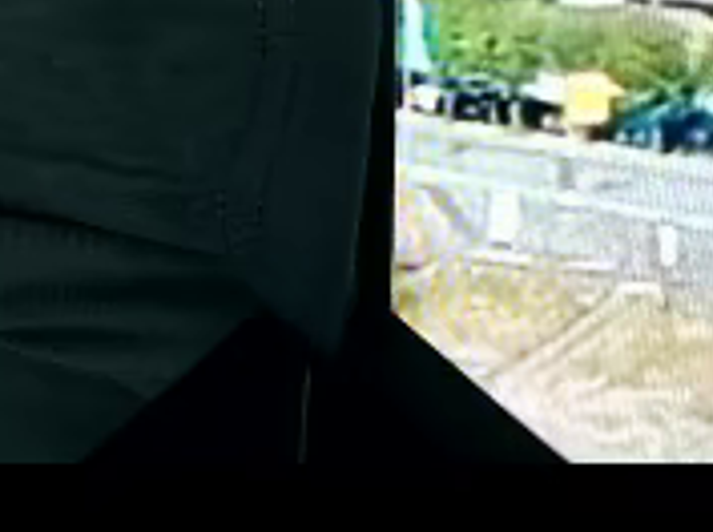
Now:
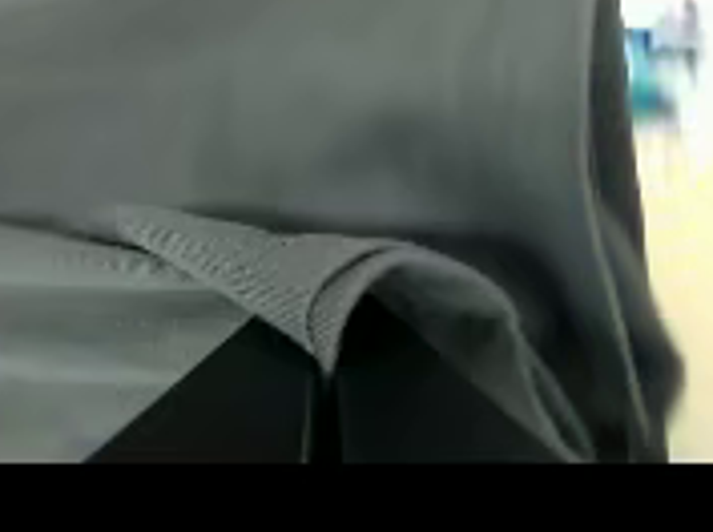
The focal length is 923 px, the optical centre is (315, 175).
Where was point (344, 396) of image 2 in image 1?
on the gripper
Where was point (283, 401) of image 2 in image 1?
on the gripper
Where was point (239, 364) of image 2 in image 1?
on the gripper
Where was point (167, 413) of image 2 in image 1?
on the gripper
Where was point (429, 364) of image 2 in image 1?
on the gripper
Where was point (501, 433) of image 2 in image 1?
on the gripper
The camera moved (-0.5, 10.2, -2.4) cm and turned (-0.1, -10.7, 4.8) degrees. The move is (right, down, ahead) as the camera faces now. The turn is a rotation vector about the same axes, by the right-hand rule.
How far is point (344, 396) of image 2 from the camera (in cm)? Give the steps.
In image 1: it moves with the camera, so can't triangulate
Estimated depth: about 11.5 cm
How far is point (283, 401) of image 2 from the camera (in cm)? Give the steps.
In image 1: it moves with the camera, so can't triangulate
Estimated depth: about 11.3 cm
